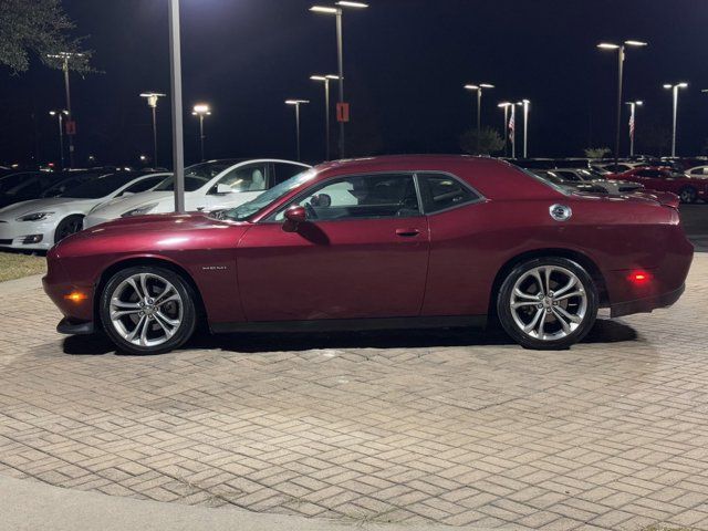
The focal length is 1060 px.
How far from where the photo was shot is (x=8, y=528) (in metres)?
4.57

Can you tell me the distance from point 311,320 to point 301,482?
10.7 feet

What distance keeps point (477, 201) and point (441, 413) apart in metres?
2.44

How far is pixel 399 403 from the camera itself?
6832 millimetres

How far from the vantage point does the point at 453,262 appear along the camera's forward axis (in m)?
8.33

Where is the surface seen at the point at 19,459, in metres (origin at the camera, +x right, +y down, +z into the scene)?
(-1.78, 1.03, 5.64)

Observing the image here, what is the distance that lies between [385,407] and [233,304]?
2.09 m

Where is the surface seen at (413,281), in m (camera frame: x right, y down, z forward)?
(0.46, 0.13, 8.32)

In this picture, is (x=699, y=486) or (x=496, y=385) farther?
(x=496, y=385)

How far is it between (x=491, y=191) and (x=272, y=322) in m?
2.05

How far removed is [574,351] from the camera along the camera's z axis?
8.44 m

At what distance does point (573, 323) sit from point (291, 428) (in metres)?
3.11

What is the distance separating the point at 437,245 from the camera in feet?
27.2

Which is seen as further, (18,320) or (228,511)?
(18,320)

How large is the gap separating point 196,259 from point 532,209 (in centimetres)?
270

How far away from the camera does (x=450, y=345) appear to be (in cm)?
870

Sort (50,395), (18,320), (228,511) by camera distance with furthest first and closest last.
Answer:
(18,320), (50,395), (228,511)

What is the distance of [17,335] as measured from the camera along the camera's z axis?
373 inches

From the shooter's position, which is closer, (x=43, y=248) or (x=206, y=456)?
(x=206, y=456)

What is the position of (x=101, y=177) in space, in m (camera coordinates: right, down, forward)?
(-4.68, -1.63, 19.64)

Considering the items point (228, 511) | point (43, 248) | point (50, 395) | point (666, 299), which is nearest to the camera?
point (228, 511)

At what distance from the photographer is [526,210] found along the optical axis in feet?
27.7

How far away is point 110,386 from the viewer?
24.4 ft
